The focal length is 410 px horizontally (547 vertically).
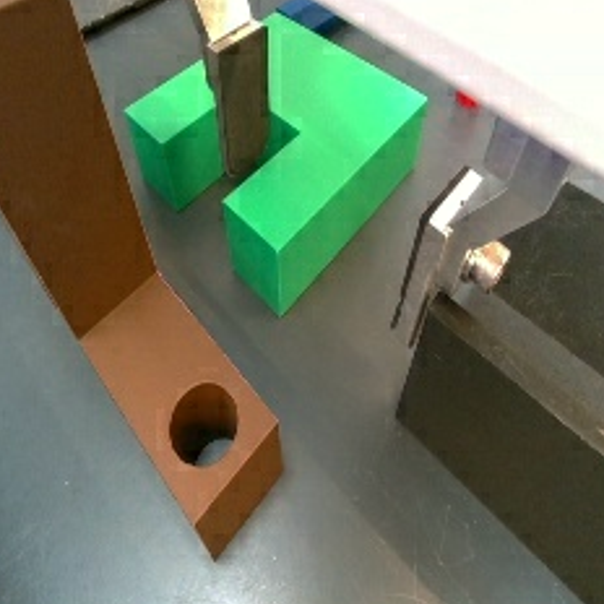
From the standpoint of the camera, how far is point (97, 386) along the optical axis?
0.500 feet

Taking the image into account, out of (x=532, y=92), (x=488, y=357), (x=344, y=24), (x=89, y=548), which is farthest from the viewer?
(x=344, y=24)

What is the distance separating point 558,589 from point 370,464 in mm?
61

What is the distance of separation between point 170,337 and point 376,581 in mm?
84

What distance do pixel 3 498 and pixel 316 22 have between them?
0.251m

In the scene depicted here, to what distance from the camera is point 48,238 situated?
10.5 cm

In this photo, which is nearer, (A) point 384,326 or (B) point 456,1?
(B) point 456,1

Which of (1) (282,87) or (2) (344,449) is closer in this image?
(2) (344,449)

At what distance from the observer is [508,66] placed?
64mm

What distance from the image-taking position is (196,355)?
0.406 feet

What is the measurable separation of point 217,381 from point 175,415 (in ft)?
0.046

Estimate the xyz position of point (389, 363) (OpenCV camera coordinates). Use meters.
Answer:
(0.034, 0.018, 0.158)

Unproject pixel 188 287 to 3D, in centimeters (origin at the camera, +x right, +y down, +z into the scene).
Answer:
(-4.9, -0.5, 17.5)

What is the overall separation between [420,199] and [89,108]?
0.496 ft

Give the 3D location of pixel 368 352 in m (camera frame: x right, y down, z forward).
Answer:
(0.026, 0.015, 0.161)

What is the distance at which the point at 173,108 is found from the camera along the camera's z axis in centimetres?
18.6

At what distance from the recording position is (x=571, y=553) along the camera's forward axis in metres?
0.114

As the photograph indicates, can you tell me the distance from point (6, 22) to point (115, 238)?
0.049 meters

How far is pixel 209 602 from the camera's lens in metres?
0.119

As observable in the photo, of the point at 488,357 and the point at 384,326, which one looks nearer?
the point at 488,357

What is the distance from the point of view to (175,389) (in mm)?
118

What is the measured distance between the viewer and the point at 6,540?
4.98 inches

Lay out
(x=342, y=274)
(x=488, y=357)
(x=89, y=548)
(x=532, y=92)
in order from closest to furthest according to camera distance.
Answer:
(x=532, y=92) → (x=488, y=357) → (x=89, y=548) → (x=342, y=274)
